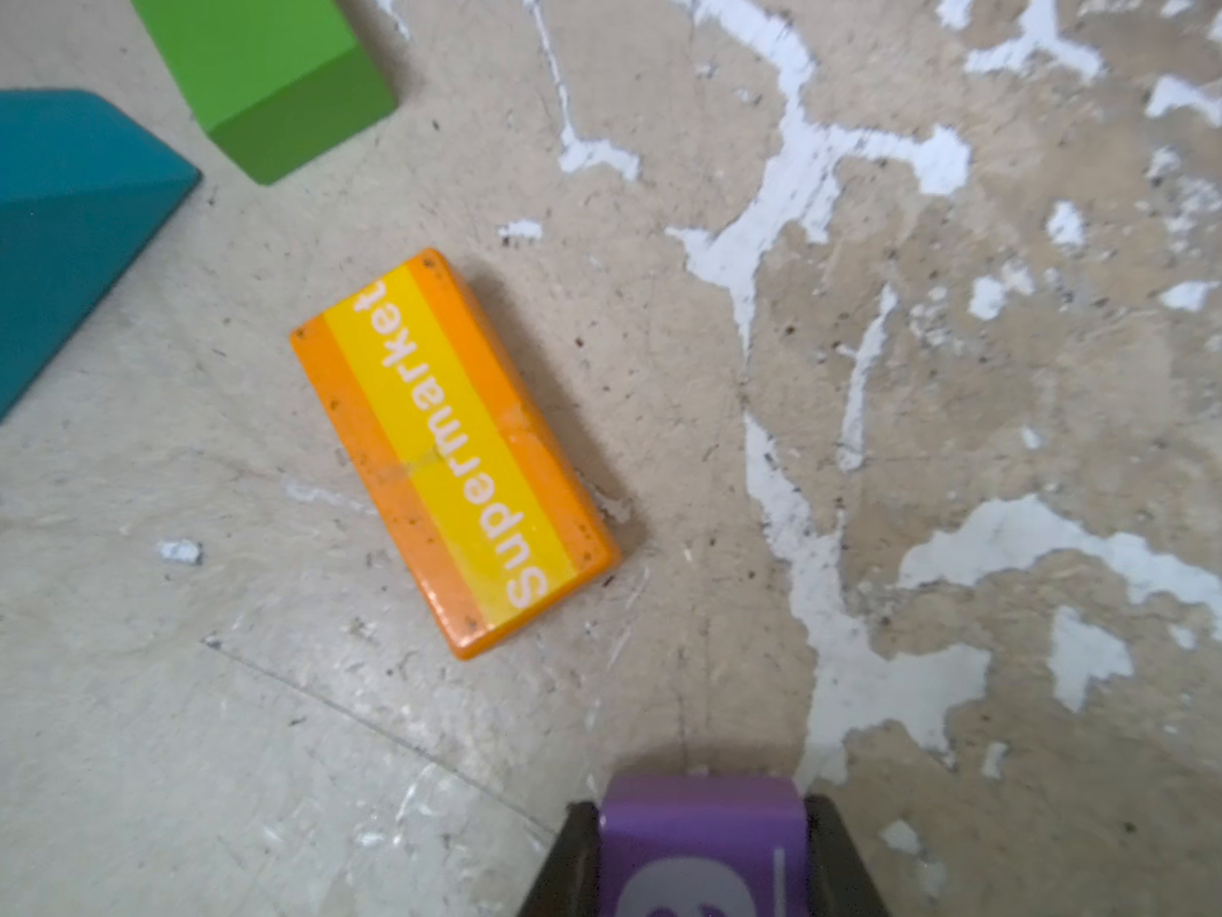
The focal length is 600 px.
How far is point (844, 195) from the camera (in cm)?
11.8
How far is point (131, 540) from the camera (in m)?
0.11
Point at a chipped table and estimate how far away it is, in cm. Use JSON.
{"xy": [1132, 431], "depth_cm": 11.4}
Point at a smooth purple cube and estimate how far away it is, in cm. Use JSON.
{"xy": [702, 899], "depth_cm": 8.0}
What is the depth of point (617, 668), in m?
0.11
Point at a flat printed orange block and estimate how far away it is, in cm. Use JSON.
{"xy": [453, 453], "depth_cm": 9.6}
